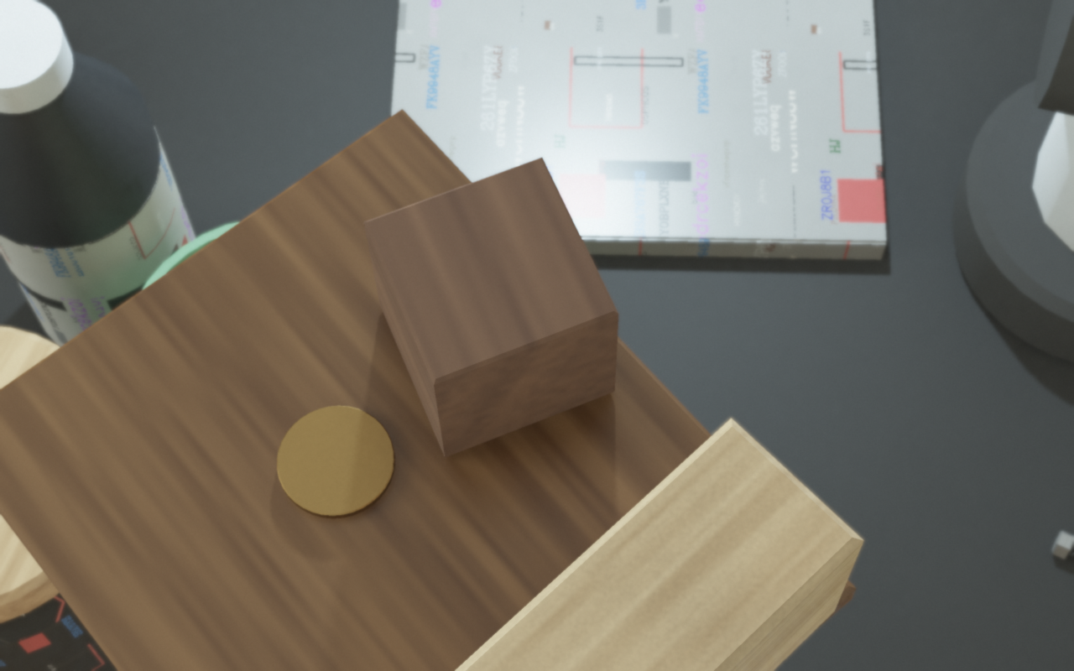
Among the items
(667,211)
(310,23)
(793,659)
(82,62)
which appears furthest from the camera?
(310,23)

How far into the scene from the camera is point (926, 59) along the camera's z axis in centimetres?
71.9

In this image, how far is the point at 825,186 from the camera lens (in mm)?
682

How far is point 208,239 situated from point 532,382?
0.300 m

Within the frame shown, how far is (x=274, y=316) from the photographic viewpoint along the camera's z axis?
0.342m

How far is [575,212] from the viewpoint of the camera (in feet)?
2.226

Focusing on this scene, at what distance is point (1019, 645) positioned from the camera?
2.037ft

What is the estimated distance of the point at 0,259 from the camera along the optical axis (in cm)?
68.8

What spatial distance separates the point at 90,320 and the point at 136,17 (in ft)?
0.527

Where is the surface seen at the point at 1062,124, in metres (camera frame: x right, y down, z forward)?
(0.169, -0.068, 0.616)

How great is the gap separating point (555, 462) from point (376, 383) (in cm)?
3.5

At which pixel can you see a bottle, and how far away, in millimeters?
[78,177], 557 millimeters

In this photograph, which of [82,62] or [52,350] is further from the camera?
[82,62]

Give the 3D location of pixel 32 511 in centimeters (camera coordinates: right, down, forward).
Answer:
(-8.6, 3.0, 32.7)

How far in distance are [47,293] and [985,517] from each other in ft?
1.039

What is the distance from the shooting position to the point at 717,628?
0.909 ft

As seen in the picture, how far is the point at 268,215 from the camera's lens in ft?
1.151

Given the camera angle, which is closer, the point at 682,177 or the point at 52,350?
the point at 52,350
